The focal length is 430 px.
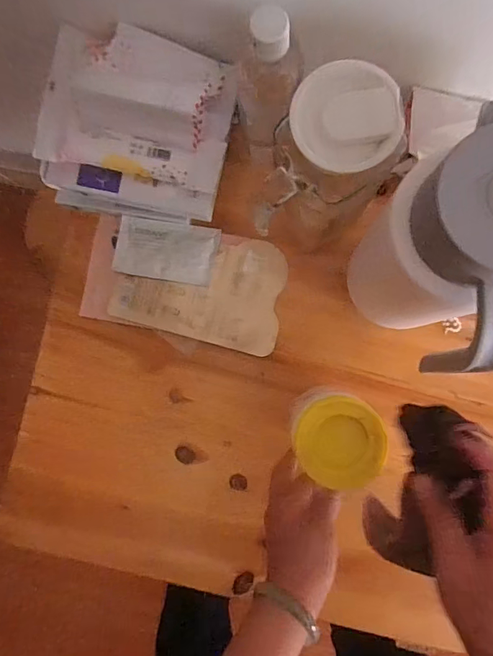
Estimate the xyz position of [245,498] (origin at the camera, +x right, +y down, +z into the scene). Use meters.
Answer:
(-0.001, 0.198, 0.501)

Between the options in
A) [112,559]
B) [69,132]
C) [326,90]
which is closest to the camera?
[326,90]

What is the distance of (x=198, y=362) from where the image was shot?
1.690ft

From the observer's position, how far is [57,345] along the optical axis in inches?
20.49

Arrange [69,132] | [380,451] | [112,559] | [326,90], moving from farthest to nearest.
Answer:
[112,559] > [69,132] > [380,451] > [326,90]

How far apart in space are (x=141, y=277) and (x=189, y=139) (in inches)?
6.64

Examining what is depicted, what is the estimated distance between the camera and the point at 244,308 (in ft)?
1.674

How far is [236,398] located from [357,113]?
12.79 inches

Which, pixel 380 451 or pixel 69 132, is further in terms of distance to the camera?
pixel 69 132

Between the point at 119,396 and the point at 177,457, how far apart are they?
0.101 meters

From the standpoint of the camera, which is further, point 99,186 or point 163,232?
point 163,232

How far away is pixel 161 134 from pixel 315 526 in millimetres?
388

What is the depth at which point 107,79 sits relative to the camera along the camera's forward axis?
396 mm

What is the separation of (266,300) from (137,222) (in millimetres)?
178

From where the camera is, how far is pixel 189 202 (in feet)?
1.494

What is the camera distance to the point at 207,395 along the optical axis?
1.691 ft

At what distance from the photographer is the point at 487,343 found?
26.3 cm

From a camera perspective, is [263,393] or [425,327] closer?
[425,327]

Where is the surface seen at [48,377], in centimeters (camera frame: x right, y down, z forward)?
(-23.9, 6.0, 52.2)

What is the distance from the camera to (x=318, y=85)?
30.4 cm

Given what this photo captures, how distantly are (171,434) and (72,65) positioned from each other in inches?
16.42

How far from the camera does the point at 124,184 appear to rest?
45.4cm

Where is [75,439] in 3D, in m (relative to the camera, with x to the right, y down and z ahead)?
(-0.205, 0.134, 0.519)
